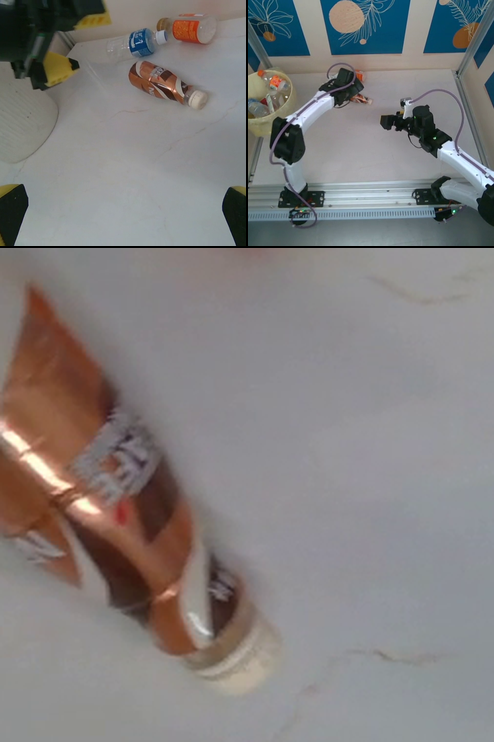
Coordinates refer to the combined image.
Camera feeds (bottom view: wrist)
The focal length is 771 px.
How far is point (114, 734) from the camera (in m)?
0.270
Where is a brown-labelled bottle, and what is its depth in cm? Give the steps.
Position in the image: (61, 489)
Edges: (28, 556), (155, 443)
Apparent size = sqrt((155 - 28)^2 + (556 - 443)^2) = 170 px
Physical size: about 5.1 cm
Depth = focal length * physical size / apparent size = 771 * 5.1 / 170 = 23.1 cm
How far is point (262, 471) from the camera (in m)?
0.314
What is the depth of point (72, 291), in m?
0.285
